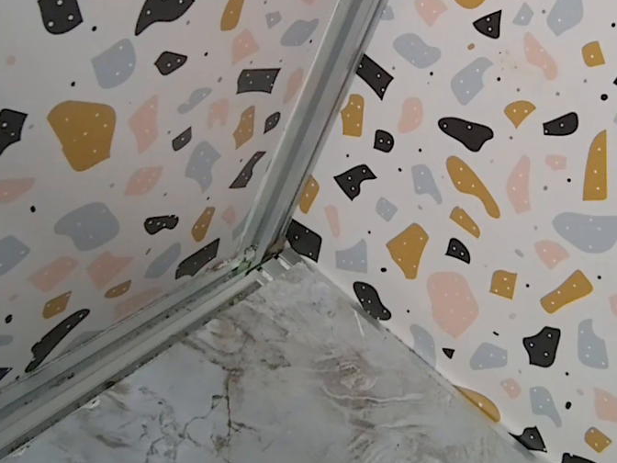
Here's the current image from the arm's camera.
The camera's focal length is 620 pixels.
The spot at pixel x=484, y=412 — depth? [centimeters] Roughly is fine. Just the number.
62

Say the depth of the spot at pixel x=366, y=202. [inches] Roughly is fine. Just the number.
25

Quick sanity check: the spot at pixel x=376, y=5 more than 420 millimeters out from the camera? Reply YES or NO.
YES

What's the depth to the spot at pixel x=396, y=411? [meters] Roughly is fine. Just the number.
0.56

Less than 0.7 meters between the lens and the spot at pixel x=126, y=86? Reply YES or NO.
YES

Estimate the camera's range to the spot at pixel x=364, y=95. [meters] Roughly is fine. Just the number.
0.59

